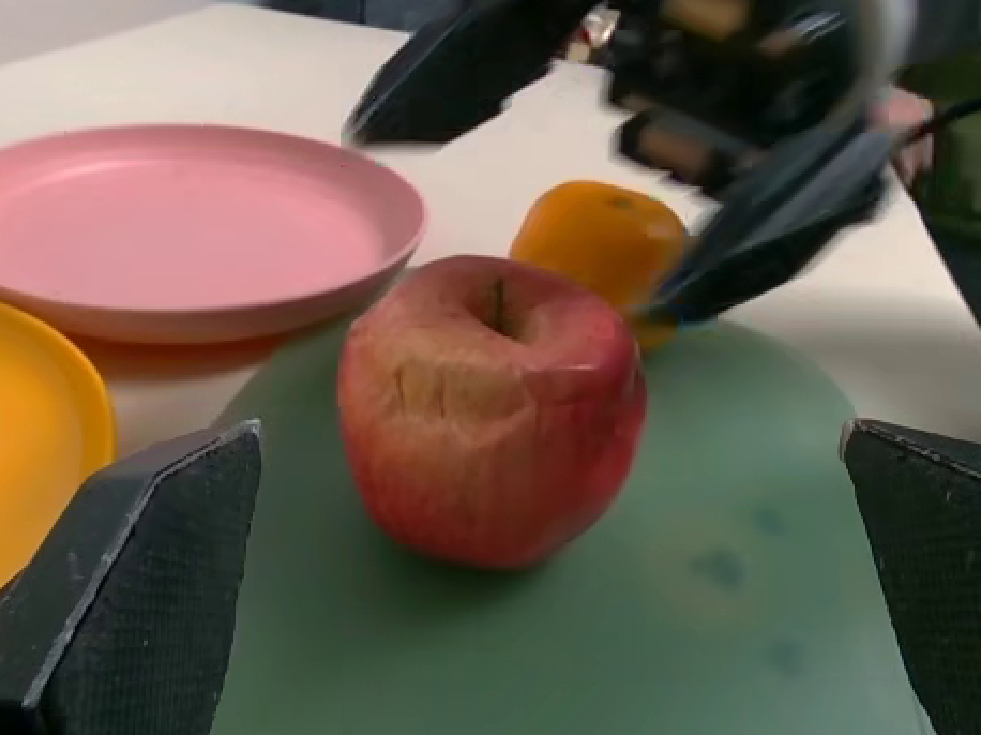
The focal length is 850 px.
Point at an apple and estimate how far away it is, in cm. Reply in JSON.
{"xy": [489, 403], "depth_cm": 18.2}
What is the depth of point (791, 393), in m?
0.311
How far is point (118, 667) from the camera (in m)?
0.065
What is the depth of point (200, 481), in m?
0.083
